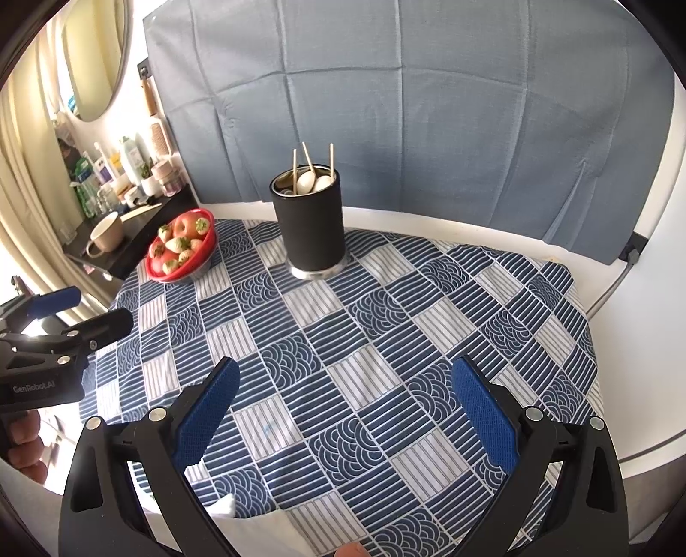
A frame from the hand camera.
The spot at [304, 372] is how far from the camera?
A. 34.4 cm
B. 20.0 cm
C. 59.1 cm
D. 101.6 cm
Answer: A.
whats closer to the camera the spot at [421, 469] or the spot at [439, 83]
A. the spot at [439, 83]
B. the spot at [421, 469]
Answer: B.
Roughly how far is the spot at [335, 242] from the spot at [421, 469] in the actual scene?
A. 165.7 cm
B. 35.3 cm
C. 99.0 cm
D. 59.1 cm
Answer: B.
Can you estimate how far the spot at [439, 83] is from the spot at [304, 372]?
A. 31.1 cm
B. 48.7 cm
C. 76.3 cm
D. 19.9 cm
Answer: B.
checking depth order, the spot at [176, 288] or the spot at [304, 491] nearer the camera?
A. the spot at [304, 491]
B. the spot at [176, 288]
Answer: A.
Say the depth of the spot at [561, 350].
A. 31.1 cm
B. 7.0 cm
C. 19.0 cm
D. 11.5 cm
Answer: A.
